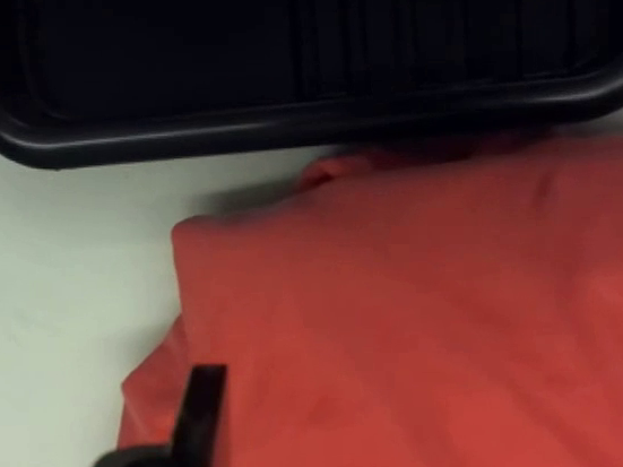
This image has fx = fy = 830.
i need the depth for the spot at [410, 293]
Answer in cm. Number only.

24.9

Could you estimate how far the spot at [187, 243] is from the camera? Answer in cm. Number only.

27.9

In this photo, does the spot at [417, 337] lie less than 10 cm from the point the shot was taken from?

No.

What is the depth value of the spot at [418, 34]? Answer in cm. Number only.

29.0

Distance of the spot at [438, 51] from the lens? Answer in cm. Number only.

28.9

